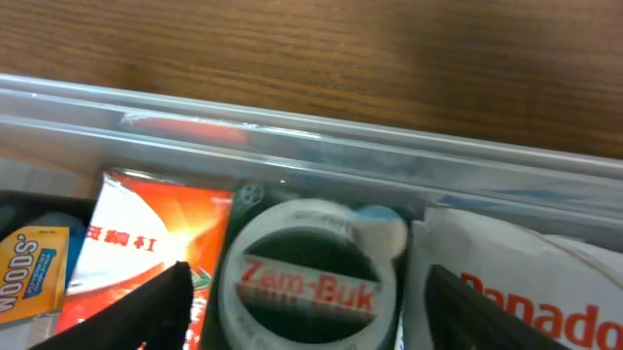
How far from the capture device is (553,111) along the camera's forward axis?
0.159 metres

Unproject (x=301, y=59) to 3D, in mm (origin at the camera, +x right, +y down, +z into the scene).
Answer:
(-4, -64, 177)

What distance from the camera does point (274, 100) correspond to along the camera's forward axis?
0.175 m

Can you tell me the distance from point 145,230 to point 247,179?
0.172ft

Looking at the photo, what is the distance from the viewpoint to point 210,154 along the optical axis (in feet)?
0.343

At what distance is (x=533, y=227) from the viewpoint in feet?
0.333

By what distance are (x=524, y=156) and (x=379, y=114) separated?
10.4cm

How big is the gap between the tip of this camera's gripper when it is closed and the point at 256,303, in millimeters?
20

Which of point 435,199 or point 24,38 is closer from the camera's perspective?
point 435,199

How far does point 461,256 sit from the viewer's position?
99 millimetres

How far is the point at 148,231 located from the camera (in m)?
0.129

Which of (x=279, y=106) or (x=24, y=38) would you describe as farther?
(x=24, y=38)

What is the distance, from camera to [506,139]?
0.159m

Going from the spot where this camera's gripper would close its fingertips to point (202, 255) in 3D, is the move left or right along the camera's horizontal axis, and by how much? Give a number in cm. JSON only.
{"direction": "left", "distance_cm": 4.1}

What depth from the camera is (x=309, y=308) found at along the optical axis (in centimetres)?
10.1

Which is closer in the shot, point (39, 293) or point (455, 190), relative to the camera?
point (455, 190)

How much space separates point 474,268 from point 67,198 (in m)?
0.164

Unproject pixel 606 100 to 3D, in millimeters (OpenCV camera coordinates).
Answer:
(150, -37, 157)

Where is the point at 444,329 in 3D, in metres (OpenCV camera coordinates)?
(0.036, 0.041, 0.082)

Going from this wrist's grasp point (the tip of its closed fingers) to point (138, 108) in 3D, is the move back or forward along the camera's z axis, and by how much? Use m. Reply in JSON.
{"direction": "back", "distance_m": 0.021}

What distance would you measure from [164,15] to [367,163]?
176 millimetres

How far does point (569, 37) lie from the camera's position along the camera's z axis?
0.539 feet

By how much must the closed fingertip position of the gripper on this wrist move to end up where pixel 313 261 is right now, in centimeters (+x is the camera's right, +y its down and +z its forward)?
(0.2, -0.6, 0.9)

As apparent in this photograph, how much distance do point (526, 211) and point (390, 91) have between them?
0.304 feet

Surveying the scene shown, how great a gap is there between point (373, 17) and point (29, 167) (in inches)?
7.36

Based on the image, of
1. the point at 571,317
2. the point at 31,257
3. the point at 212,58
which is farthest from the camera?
the point at 212,58

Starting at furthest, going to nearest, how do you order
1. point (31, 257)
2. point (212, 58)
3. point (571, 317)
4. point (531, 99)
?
point (212, 58), point (531, 99), point (31, 257), point (571, 317)
